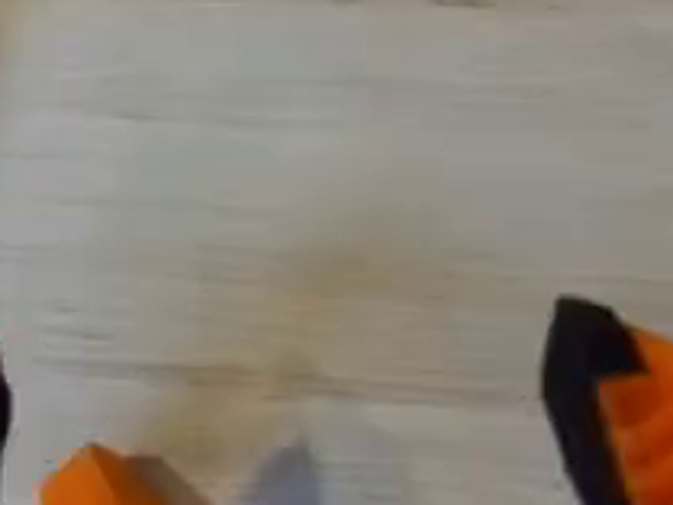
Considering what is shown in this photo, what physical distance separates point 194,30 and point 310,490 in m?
0.166

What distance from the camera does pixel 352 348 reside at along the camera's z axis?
38.0cm

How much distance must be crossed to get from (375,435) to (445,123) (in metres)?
0.107

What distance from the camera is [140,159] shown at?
1.326 ft

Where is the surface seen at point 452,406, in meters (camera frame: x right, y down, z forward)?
(0.036, 0.049, 0.372)

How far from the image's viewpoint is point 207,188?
0.399 metres

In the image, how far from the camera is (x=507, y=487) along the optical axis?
1.193 feet

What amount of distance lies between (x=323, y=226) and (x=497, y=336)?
2.65 inches

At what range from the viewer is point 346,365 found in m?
0.378

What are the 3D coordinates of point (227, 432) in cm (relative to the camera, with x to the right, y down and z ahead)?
(-3.5, 5.8, 37.4)

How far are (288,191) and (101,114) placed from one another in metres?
0.072

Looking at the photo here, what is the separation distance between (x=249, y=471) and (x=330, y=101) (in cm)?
12.8

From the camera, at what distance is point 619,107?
39.8 cm

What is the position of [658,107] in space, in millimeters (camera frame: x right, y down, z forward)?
(104, -47, 397)

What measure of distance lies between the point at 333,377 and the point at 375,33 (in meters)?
0.121

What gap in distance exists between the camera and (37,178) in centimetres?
40.5

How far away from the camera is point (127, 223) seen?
398mm

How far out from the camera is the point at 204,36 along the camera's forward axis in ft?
1.366
